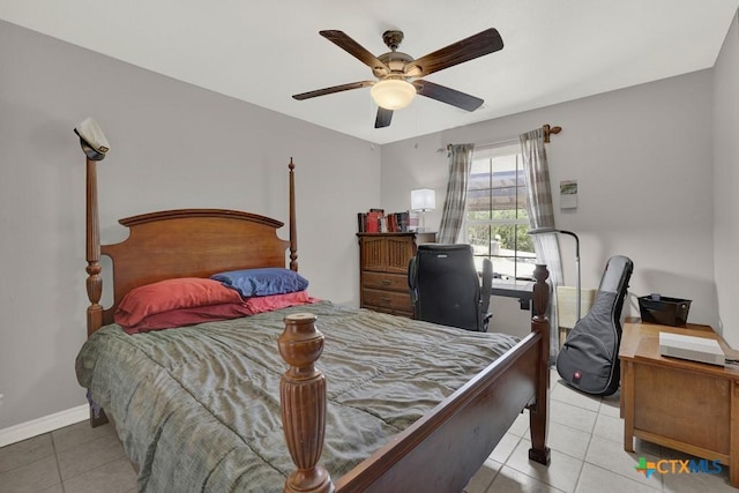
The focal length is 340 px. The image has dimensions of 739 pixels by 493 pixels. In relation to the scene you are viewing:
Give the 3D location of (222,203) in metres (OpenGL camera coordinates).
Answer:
(-1.32, 0.38, -3.02)

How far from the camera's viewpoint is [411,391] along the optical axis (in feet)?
4.03

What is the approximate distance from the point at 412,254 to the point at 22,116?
126 inches

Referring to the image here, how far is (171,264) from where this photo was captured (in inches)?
101

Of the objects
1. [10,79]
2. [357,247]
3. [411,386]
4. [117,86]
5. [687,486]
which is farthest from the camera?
[357,247]

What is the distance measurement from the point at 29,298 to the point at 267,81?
222 cm

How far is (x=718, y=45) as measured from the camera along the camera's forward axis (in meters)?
2.29

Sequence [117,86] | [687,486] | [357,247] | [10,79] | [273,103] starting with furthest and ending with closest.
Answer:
[357,247]
[273,103]
[117,86]
[10,79]
[687,486]

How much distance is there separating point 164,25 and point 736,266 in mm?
3756

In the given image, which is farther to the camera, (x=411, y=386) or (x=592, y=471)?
(x=592, y=471)

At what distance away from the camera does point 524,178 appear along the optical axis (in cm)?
355

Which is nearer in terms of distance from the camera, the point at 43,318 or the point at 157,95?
the point at 43,318

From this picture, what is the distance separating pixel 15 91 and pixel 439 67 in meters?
2.55

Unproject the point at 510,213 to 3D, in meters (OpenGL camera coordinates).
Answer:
(1.59, 0.38, -3.79)

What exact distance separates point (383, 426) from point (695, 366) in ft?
5.87

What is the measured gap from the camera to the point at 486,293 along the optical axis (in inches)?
109

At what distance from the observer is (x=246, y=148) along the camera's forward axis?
10.5ft

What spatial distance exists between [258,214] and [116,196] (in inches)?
44.6

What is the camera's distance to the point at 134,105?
2508mm

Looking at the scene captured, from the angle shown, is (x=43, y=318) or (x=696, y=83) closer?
(x=43, y=318)

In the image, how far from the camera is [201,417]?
105 centimetres

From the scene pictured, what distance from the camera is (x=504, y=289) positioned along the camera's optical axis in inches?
127

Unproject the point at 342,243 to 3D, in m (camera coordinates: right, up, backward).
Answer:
(-0.33, 0.04, -4.14)
